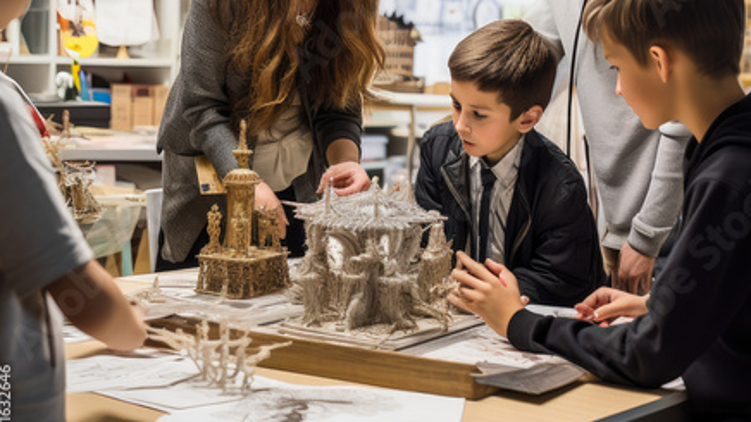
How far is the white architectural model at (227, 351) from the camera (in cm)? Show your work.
Endpoints: (147, 326), (290, 344)
Physical span ≈ 18.0 cm
Span in the image = √((290 - 147)² + (344 - 326)²) = 144 px
Focal length ≈ 1080 px
Distance = focal length × physical span / span in the image = 1080 × 18.0 / 144 = 135.0 cm
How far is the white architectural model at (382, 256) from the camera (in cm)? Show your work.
Endpoints: (297, 269), (451, 268)
Physical span ≈ 21.7 cm
Span in the image = √((451 - 297)² + (269 - 268)²) = 154 px
Distance = focal length × physical span / span in the image = 1080 × 21.7 / 154 = 152.2 cm
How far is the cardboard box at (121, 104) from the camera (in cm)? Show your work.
Endpoints: (121, 83), (121, 130)
Physical span ≈ 25.0 cm
Span in the image = 130 - 83 = 47 px
Distance = focal length × physical span / span in the image = 1080 × 25.0 / 47 = 574.5 cm
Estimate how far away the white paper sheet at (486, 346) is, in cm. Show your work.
Endpoints: (402, 352), (564, 360)
Physical span ≈ 22.4 cm
Span in the image = √((564 - 402)² + (360 - 352)²) = 162 px
Distance = focal length × physical span / span in the image = 1080 × 22.4 / 162 = 149.3 cm
